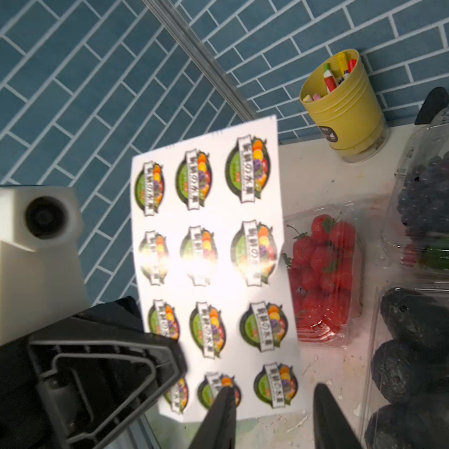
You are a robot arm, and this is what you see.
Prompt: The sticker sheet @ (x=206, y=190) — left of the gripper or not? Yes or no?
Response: Yes.

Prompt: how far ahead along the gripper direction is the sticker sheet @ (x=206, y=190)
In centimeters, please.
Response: 6.4

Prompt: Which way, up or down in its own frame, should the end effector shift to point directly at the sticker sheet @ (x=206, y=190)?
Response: up

